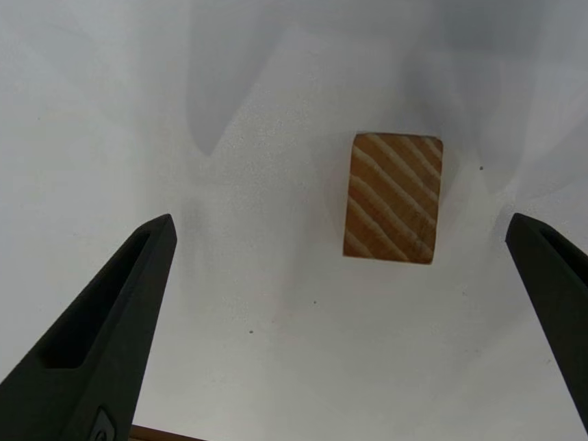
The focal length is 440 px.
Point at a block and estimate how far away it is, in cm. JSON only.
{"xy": [395, 172], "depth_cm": 12.1}
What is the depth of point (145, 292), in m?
0.099
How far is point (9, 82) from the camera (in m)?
0.128
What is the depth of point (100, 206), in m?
0.158
